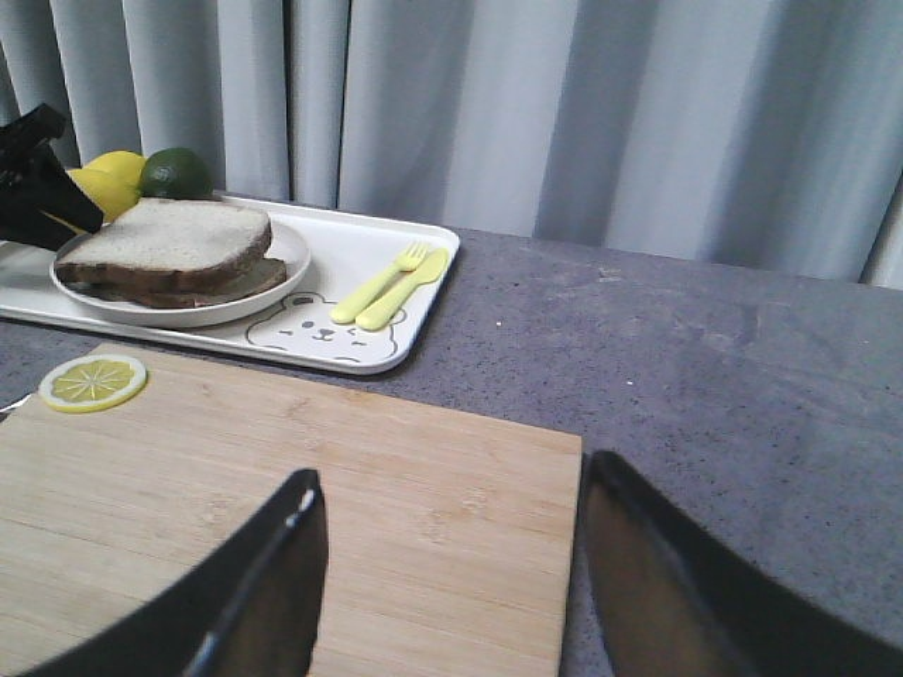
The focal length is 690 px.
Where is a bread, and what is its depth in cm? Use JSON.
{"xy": [167, 246], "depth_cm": 53.4}
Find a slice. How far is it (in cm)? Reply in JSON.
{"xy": [95, 381], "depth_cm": 43.1}
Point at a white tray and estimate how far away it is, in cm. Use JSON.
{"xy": [353, 246], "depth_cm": 67.5}
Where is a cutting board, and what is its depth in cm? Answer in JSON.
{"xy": [453, 504], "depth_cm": 36.4}
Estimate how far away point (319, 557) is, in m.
0.102
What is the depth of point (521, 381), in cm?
49.9
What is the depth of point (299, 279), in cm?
57.4
